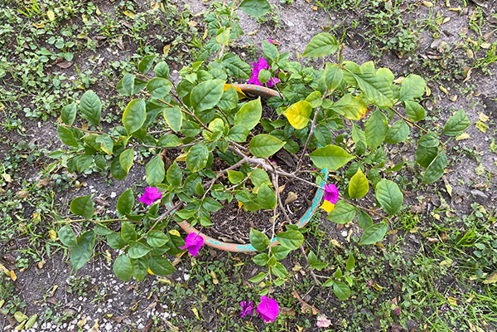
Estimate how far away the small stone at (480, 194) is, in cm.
231.8
